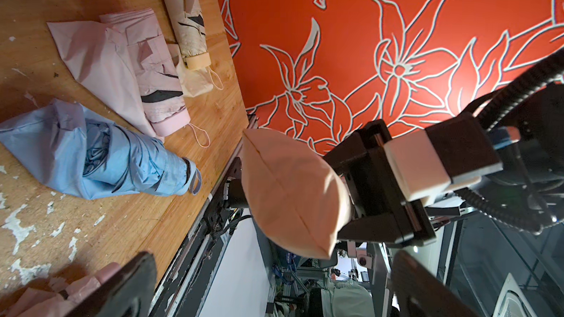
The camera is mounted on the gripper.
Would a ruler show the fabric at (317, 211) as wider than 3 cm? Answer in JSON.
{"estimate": true}

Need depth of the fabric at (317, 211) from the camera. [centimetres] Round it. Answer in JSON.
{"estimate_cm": 12}

